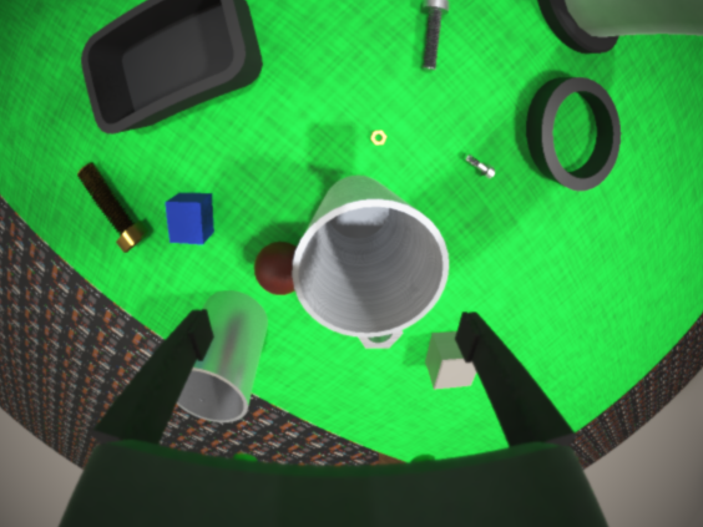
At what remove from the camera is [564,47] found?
18.1 centimetres

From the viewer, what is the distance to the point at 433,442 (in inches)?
16.77

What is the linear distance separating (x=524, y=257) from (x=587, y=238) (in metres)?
0.09

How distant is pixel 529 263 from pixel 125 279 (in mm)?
410

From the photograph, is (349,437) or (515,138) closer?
(515,138)

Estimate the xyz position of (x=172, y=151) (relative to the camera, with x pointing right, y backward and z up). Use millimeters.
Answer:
(-143, -213, 91)

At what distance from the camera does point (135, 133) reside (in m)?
0.20

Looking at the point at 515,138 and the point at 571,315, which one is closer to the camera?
the point at 515,138

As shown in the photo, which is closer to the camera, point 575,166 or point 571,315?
point 575,166

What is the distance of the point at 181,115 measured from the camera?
0.658 feet

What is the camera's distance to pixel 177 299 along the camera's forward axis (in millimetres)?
279

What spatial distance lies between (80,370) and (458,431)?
2020 millimetres

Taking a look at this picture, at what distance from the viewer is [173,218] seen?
0.701 ft

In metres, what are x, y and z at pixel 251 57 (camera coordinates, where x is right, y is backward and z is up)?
(-0.061, -0.159, 0.128)

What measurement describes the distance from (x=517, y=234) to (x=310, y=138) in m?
0.20

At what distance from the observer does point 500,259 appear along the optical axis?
0.904ft

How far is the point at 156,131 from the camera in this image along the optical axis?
0.20 metres
